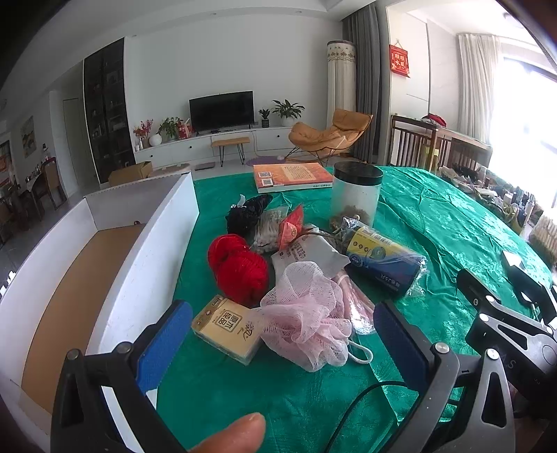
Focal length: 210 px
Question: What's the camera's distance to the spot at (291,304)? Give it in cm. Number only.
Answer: 17.1

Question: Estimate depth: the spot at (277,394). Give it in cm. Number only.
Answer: 16.1

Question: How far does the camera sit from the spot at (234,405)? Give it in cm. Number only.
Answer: 15.0

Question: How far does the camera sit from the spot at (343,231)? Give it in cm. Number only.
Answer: 28.4

